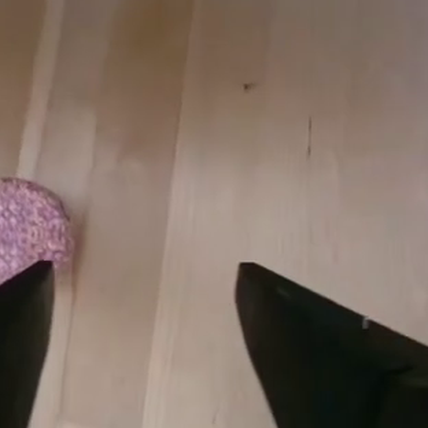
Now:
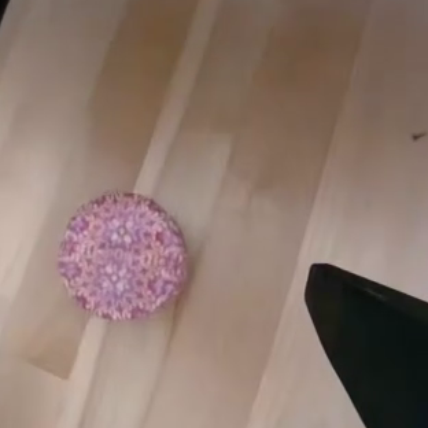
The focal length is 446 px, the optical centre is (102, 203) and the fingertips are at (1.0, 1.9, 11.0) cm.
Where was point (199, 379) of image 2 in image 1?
[104, 331]
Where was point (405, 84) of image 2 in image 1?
[233, 42]
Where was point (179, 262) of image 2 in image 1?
[62, 232]
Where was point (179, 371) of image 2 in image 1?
[84, 329]
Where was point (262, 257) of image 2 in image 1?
[139, 213]
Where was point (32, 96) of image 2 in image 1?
out of view
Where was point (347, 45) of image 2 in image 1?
[182, 13]
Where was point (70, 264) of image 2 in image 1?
out of view
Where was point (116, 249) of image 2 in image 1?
[4, 231]
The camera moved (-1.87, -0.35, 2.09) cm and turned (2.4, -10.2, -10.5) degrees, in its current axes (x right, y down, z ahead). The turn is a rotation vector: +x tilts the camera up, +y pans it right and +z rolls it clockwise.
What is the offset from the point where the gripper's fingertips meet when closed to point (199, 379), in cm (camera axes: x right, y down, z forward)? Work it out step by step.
Match in image 1: (104, 331)
Lens distortion: small
Corrected for the turn = (104, 331) rotated by (-2.4, 10.2, 10.5) degrees = (158, 359)
Shift in x = 158 − 199 = -41 px
Pixels from centre = 158 − 102 = 56 px
Depth = (focal length × move right − pixels from centre × move ahead) / shift = (446 × (-1.87) − 56 × 2.09) / (-41) = (-834.02 − 117.04) / (-41) = -951.06 / (-41) = 23.2 cm
Right of the camera = (x − centre x) × depth / focal length = (199 − 102) × 23.2 / 446 = 5.0 cm
Down from the camera = (y − centre y) × depth / focal length = (379 − 203) × 23.2 / 446 = 9.2 cm
From the fingertips = (right, down, depth) − fingertips = (5.0, 9.2, 23.2) − (1.0, 1.9, 11.0) = (4.0, 7.3, 12.2) cm
Would the fingertips close on that exact spot? no
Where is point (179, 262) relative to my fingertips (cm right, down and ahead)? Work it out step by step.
Match in image 1: (62, 232)
Lens distortion: small
Corrected for the turn = (62, 232) rotated by (-2.4, 10.2, 10.5) degrees = (135, 250)
Shift in x = 135 − 179 = -44 px
Pixels from centre = 135 − 102 = 33 px
Depth = (focal length × move right − pixels from centre × move ahead) / shift = (446 × (-1.87) − 33 × 2.09) / (-44) = (-834.02 − 68.97) / (-44) = -902.99 / (-44) = 20.5 cm
Right of the camera = (x − centre x) × depth / focal length = (179 − 102) × 20.5 / 446 = 3.5 cm
Down from the camera = (y − centre y) × depth / focal length = (262 − 203) × 20.5 / 446 = 2.7 cm
From the fingertips = (right, down, depth) − fingertips = (3.5, 2.7, 20.5) − (1.0, 1.9, 11.0) = (2.5, 0.8, 9.5) cm
Would the fingertips close on that exact spot? no
